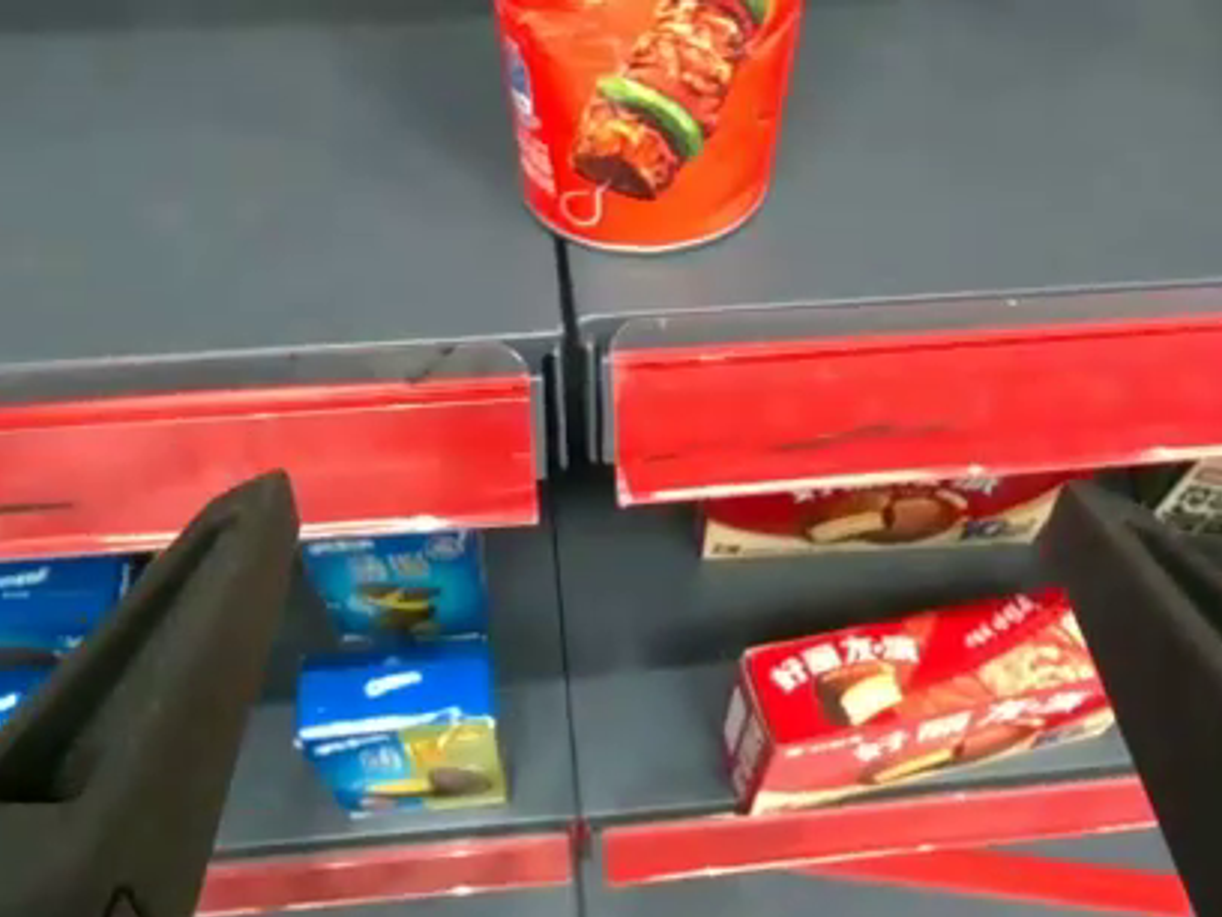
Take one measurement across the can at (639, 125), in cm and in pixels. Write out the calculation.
Physical size ≈ 6.0 cm
Edge pixels: (516, 125), (777, 125)
Size in pixels = 777 - 516 = 261 px
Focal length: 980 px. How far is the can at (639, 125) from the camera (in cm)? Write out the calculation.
Depth = focal length * physical size / size in pixels = 980 * 6.0 / 261 = 22.5 cm
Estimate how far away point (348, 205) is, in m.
0.252
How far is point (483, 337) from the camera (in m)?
0.230
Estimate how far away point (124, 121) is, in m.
0.268
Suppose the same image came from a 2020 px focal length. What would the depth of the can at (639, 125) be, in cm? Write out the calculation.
Depth = focal length * physical size / size in pixels = 2020 * 6.0 / 261 = 46.4 cm
